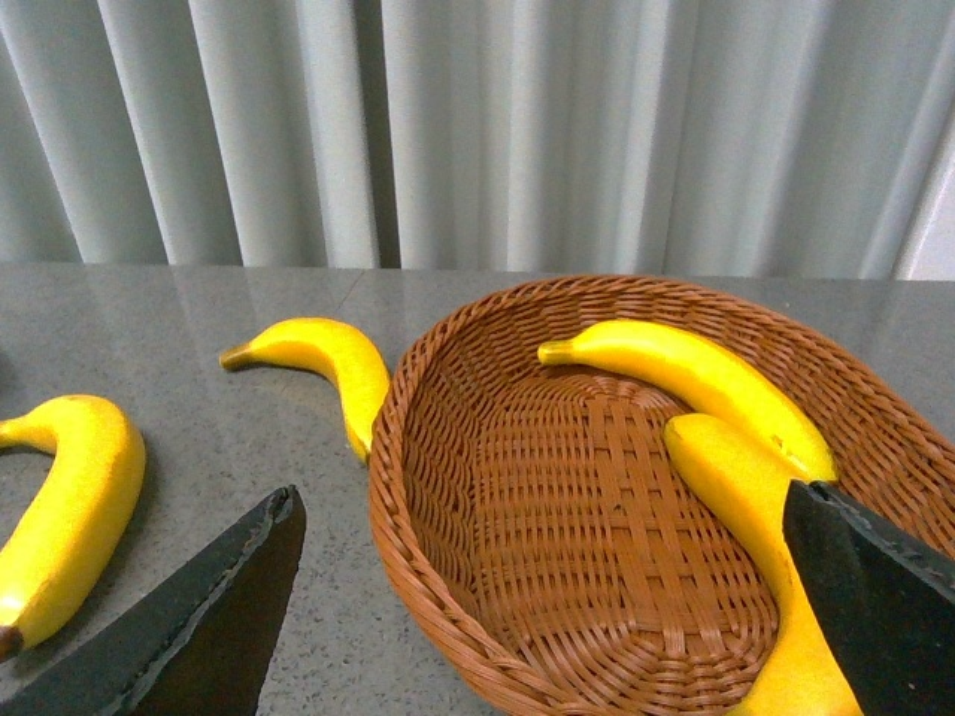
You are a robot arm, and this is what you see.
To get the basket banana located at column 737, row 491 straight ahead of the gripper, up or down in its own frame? down
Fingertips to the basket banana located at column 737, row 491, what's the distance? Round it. 21 cm
